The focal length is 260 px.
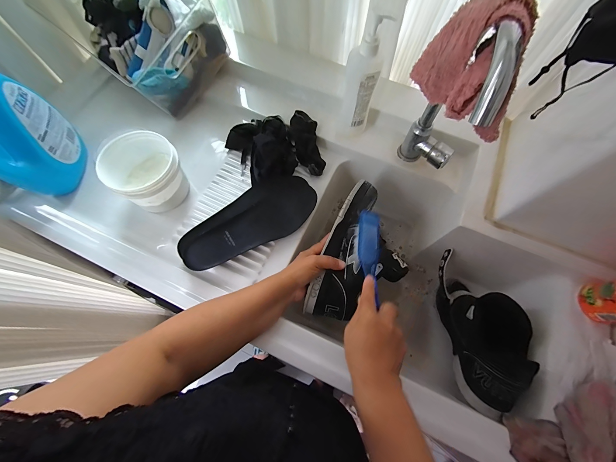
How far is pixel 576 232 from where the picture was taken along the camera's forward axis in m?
0.423

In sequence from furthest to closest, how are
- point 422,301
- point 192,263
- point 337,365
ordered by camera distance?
1. point 422,301
2. point 192,263
3. point 337,365

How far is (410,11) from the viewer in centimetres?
52.3

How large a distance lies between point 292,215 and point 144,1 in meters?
0.510

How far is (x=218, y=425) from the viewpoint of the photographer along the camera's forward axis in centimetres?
20.6

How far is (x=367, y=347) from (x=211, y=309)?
214 millimetres

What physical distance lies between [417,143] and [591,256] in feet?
1.141

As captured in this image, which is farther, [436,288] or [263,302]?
[436,288]

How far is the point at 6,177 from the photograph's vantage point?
480mm

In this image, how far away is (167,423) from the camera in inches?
7.87

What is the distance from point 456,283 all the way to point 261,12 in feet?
2.491

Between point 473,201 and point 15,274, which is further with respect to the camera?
point 15,274

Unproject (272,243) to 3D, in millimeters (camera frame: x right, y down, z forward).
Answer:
(-66, 23, 491)

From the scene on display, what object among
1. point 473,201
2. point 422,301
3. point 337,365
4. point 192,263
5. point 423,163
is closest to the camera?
point 337,365

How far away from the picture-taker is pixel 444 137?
54.8 centimetres

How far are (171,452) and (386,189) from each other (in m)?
0.563

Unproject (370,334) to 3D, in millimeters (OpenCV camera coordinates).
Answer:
(78, 128, 324)

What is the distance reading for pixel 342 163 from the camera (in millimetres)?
589

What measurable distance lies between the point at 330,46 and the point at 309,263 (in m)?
0.491

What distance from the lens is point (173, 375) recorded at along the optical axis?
0.320 meters

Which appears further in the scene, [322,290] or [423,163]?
[423,163]

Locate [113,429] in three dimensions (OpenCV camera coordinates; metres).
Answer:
(-0.139, 0.141, 0.186)

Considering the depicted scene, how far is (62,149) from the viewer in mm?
500
